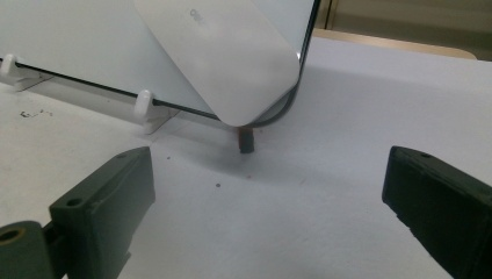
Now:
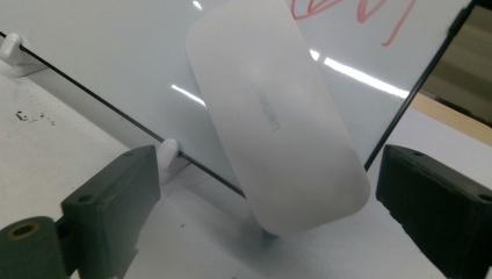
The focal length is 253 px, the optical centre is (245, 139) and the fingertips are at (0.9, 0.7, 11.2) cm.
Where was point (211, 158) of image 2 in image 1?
[181, 96]
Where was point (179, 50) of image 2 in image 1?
[135, 19]
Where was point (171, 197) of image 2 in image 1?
[156, 142]
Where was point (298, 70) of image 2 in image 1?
out of view
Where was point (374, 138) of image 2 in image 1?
[301, 31]
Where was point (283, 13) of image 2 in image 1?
out of view
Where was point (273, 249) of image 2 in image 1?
[251, 159]
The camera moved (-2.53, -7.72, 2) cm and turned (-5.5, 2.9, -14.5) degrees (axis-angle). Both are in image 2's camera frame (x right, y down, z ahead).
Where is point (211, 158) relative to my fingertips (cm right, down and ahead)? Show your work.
In image 1: (181, 96)
Lens distortion: small
With the camera's turn undone = (181, 96) rotated by (5.5, -2.9, 14.5) degrees = (182, 53)
Shift in y = 53 - 158 = -105 px
Pixels from centre = 53 - 139 = -86 px
Depth = (focal length * move down - pixels from centre * move ahead) / shift = (253 * (-7.72) - (-86) * 2) / (-105) = (-1953.16 - (-172)) / (-105) = -1781.16 / (-105) = 17.0 cm
Right of the camera = (x - centre x) * depth / focal length = (211 - 245) * 17.0 / 253 = -2.3 cm
Down from the camera = (y - centre y) * depth / focal length = (158 - 139) * 17.0 / 253 = 1.3 cm
From the fingertips = (right, down, depth) - fingertips = (-2.3, 1.3, 17.0) - (0.9, 0.7, 11.2) = (-3.2, 0.6, 5.8) cm
Between the fingers? no
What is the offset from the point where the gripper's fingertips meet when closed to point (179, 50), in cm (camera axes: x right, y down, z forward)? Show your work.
In image 1: (135, 19)
Lens distortion: small
With the camera's turn undone = (135, 19) rotated by (5.5, -2.9, 14.5) degrees = (152, -43)
Shift in y = -43 - 50 = -93 px
Pixels from centre = -43 - 139 = -182 px
Depth = (focal length * move down - pixels from centre * move ahead) / shift = (253 * (-7.72) - (-182) * 2) / (-93) = (-1953.16 - (-364)) / (-93) = -1589.16 / (-93) = 17.1 cm
Right of the camera = (x - centre x) * depth / focal length = (179 - 245) * 17.1 / 253 = -4.5 cm
Down from the camera = (y - centre y) * depth / focal length = (50 - 139) * 17.1 / 253 = -6.0 cm
From the fingertips = (right, down, depth) - fingertips = (-4.5, -6.0, 17.1) - (0.9, 0.7, 11.2) = (-5.4, -6.7, 5.9) cm
Between the fingers? no
